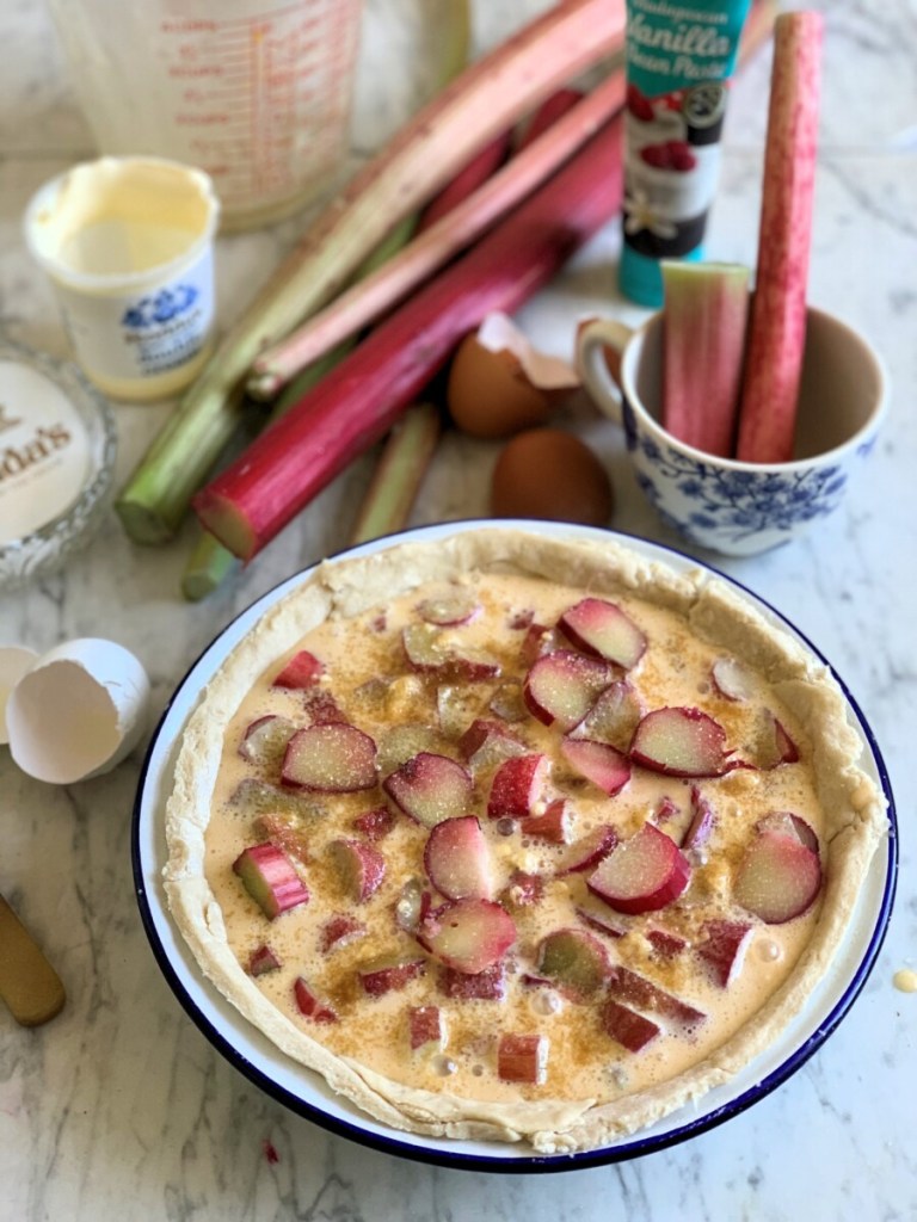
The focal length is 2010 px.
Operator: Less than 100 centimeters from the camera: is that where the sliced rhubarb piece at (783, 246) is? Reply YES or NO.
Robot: YES.
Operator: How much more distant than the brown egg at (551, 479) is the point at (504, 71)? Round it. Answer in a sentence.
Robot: Taking the brown egg at (551, 479) as the reference, the point at (504, 71) is farther away by 12 centimeters.
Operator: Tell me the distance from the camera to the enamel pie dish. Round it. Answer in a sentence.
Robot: From where the picture was taken, the enamel pie dish is about 67 centimeters away.
